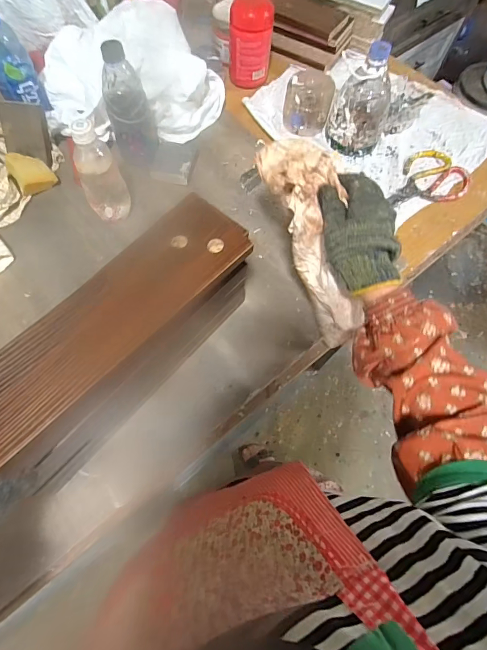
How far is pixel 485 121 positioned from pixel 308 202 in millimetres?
662

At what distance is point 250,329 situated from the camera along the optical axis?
554 mm

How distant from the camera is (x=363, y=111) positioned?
0.643 metres

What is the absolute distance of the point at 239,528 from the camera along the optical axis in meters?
0.286

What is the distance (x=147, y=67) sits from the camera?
62.4 centimetres

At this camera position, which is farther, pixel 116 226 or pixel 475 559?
pixel 116 226

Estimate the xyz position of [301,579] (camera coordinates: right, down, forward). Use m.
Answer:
(0.036, 0.161, 0.240)

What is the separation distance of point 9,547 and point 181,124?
0.704m

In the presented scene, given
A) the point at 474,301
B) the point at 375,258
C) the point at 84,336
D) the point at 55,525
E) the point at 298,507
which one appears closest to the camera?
the point at 298,507

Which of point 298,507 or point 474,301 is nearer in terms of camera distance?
point 298,507

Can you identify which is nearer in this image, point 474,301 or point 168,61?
point 168,61

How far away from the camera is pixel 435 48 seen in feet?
5.692

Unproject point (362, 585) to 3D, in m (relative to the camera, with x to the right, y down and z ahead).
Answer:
(0.069, 0.153, 0.225)

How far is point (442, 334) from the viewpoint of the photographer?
0.367 metres

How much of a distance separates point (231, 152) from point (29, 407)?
582 millimetres

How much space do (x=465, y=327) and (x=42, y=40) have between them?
1840 mm

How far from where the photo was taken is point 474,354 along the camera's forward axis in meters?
1.558

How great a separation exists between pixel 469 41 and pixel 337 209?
2.572 meters

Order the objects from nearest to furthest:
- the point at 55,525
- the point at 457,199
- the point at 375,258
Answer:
the point at 375,258
the point at 55,525
the point at 457,199

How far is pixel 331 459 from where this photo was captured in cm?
136.8

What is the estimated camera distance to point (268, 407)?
140.2 centimetres

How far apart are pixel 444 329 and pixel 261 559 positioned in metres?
0.266

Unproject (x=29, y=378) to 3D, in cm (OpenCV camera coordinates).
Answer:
(-18.7, 4.5, 30.7)
